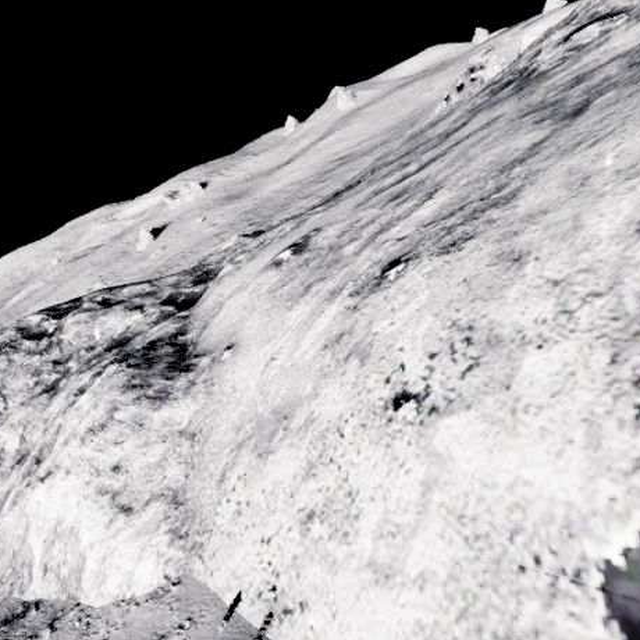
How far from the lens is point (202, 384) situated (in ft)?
14.4

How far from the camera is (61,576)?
352 cm

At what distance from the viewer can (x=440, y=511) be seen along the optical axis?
1.86 m

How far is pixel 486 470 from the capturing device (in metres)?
1.80

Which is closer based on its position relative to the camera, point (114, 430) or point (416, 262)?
point (416, 262)

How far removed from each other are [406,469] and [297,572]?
0.83 meters

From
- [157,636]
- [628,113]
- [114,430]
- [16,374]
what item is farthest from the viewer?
[16,374]

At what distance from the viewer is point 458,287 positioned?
263 centimetres

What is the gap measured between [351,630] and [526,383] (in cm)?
136

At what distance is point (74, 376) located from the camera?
6.51m

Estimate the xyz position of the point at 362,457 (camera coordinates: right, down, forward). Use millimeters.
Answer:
(233, 750, 2347)

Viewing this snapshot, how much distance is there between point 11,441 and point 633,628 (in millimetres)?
7106

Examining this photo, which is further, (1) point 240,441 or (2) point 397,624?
(1) point 240,441

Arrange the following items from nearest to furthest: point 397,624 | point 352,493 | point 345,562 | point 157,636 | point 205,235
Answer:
point 397,624 < point 345,562 < point 352,493 < point 157,636 < point 205,235

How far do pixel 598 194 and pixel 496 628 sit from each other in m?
2.18

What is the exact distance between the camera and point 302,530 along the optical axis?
2371 millimetres

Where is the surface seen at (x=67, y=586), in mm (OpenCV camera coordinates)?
(-1981, 2103, 3428)

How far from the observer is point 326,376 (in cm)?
306

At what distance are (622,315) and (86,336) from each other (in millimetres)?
7562

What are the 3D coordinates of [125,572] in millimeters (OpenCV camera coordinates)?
(-1389, 1819, 3113)

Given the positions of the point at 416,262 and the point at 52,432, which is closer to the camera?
the point at 416,262

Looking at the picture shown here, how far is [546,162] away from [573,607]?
8.80 ft

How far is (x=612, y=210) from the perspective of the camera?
2.24 meters
